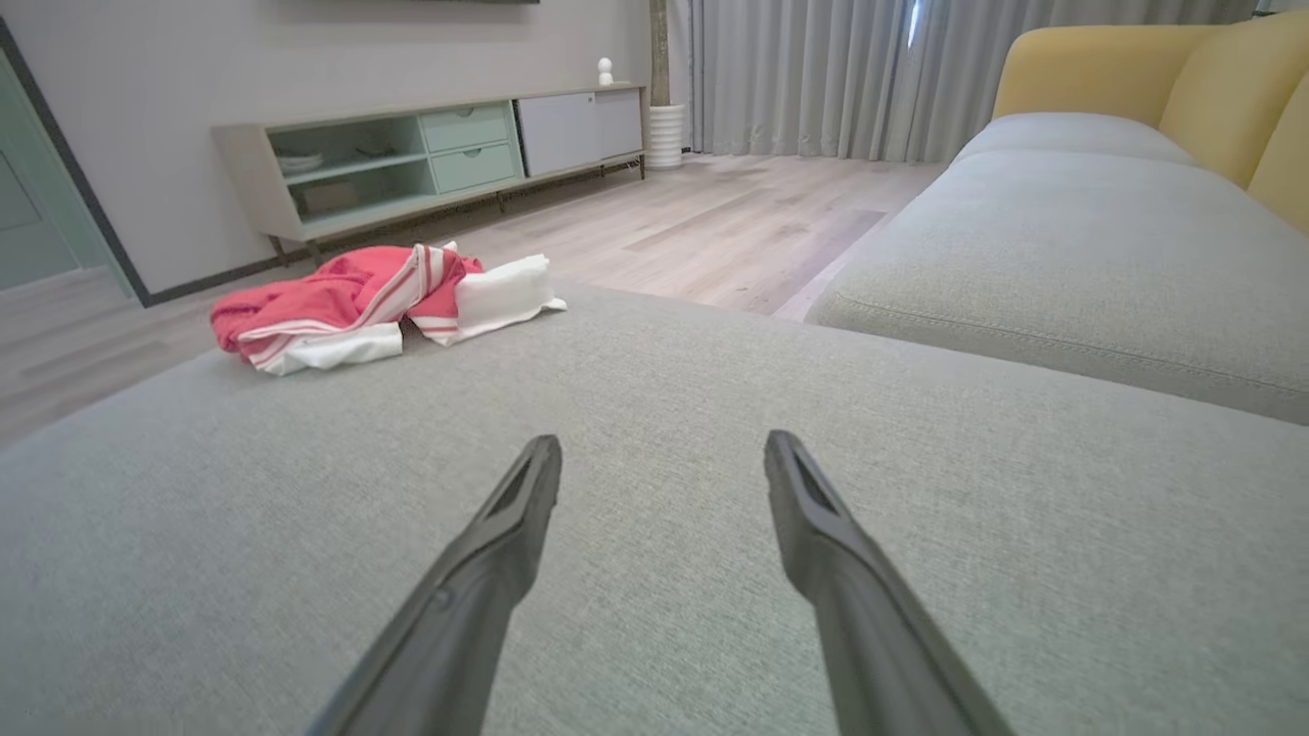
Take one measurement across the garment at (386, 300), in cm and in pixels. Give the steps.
True span ≈ 26.0 cm
Edge pixels: (215, 335), (547, 268)
Span in pixels = √((547 - 215)² + (335 - 268)²) = 339 px
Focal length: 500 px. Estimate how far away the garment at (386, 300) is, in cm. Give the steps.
Distance = focal length × true span / span in pixels = 500 × 26.0 / 339 = 38.3 cm
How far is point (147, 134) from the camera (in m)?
1.519
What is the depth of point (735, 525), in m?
0.212
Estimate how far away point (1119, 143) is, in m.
1.277
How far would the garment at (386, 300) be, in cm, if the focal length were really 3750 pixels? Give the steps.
Distance = focal length × true span / span in pixels = 3750 × 26.0 / 339 = 287.6 cm
